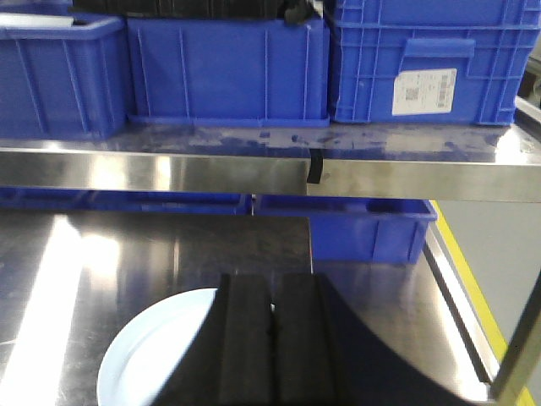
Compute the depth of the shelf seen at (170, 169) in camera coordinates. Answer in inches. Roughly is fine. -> 23
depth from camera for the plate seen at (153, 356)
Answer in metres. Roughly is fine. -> 0.40
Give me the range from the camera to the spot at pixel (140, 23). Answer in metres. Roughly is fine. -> 0.67
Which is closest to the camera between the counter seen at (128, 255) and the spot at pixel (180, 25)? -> counter seen at (128, 255)
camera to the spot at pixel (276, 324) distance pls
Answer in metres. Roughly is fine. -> 0.09
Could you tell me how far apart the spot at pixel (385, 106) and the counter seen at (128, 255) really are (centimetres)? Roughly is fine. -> 46
